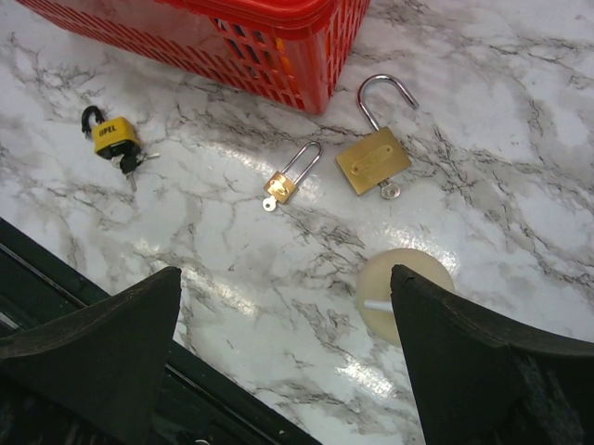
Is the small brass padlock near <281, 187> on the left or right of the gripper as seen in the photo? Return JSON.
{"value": "left"}
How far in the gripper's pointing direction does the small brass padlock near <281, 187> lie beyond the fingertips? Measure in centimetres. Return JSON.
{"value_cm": 21.7}
